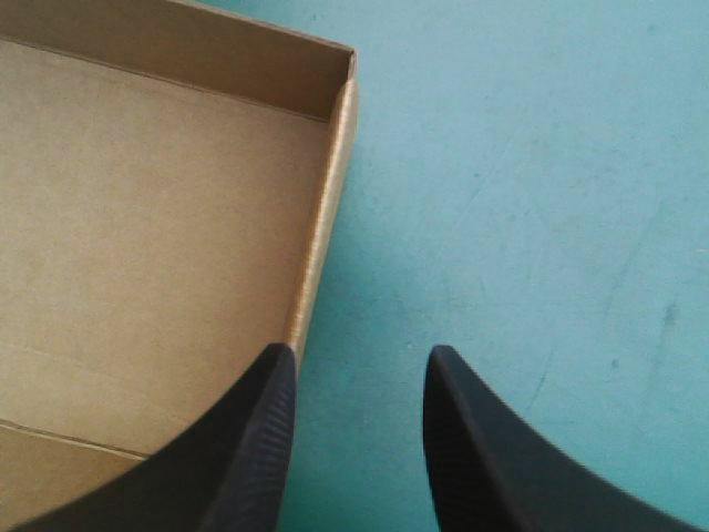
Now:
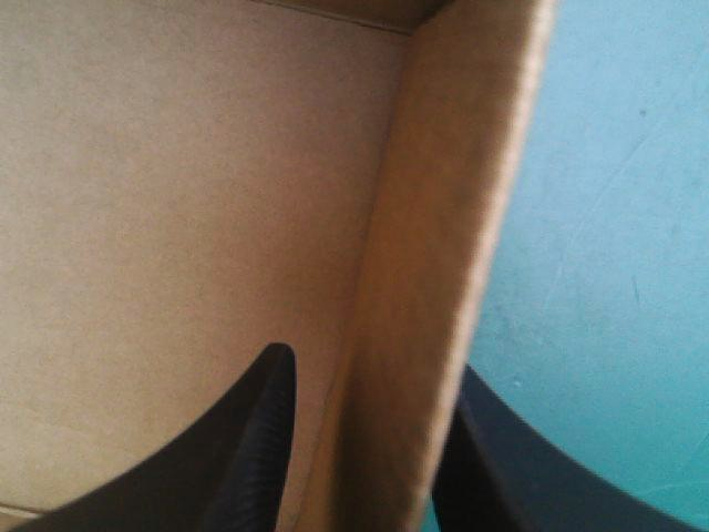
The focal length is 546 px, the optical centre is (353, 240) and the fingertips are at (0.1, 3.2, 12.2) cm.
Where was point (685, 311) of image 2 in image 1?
[513, 299]
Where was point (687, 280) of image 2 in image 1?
[513, 279]
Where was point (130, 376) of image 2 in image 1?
[148, 335]
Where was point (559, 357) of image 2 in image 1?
[437, 329]
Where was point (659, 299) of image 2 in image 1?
[497, 291]
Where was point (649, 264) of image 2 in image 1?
[489, 268]
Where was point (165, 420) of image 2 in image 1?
[170, 368]
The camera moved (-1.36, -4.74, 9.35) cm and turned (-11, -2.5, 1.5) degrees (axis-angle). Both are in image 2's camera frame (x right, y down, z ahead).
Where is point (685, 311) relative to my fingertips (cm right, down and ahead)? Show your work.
Match in image 1: (513, 299)
Lens distortion: small
Without the rotation = (513, 299) rotated by (11, 2.5, -1.5) degrees = (539, 189)
Parallax in x = 539 − 685 = -146 px
Pixels from centre = 539 − 353 = 186 px
Depth = (focal length × move right − pixels from centre × move ahead) / parallax = (546 × (-1.36) − 186 × 9.35) / (-146) = (-742.56 − 1739.1) / (-146) = -2481.66 / (-146) = 17.0 cm
Right of the camera = (x − centre x) × depth / focal length = (685 − 353) × 17.0 / 546 = 10.3 cm
Down from the camera = (y − centre y) × depth / focal length = (311 − 240) × 17.0 / 546 = 2.2 cm
Offset = (right, down, depth) − fingertips = (10.3, 2.2, 17.0) − (0.1, 3.2, 12.2) = (10.2, -1.0, 4.8) cm
If I closed now, would that point be between the fingertips? no
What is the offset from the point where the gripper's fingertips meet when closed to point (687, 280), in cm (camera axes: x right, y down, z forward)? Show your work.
Match in image 1: (513, 279)
Lens distortion: small
Without the rotation = (513, 279) rotated by (11, 2.5, -1.5) degrees = (540, 169)
Parallax in x = 540 − 687 = -147 px
Pixels from centre = 540 − 353 = 187 px
Depth = (focal length × move right − pixels from centre × move ahead) / parallax = (546 × (-1.36) − 187 × 9.35) / (-147) = (-742.56 − 1748.45) / (-147) = -2491.01 / (-147) = 16.9 cm
Right of the camera = (x − centre x) × depth / focal length = (687 − 353) × 16.9 / 546 = 10.3 cm
Down from the camera = (y − centre y) × depth / focal length = (280 − 240) × 16.9 / 546 = 1.2 cm
Offset = (right, down, depth) − fingertips = (10.3, 1.2, 16.9) − (0.1, 3.2, 12.2) = (10.2, -2.0, 4.7) cm
If I closed now, would that point be between the fingertips? no
